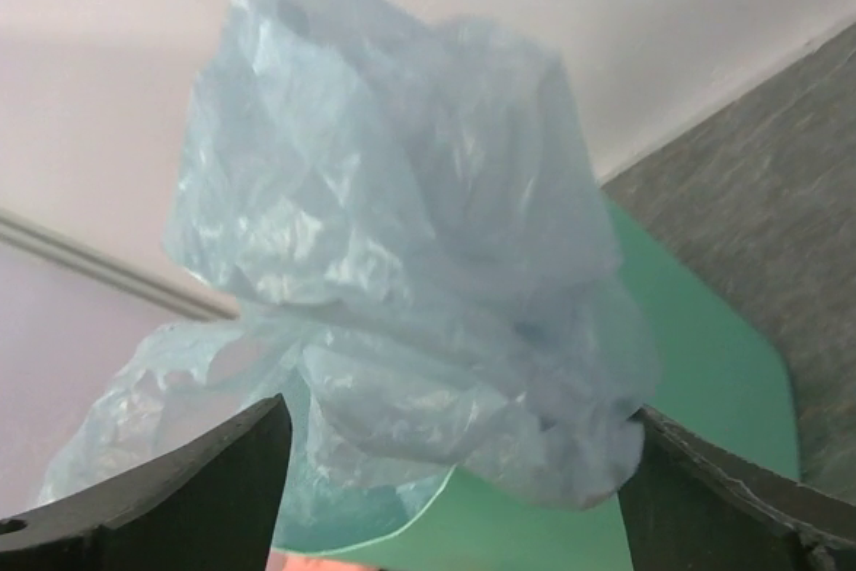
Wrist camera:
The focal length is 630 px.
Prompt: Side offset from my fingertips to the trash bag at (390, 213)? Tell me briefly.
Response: About 1.0 cm left.

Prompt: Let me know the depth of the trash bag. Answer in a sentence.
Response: The camera is 11.8 cm from the trash bag.

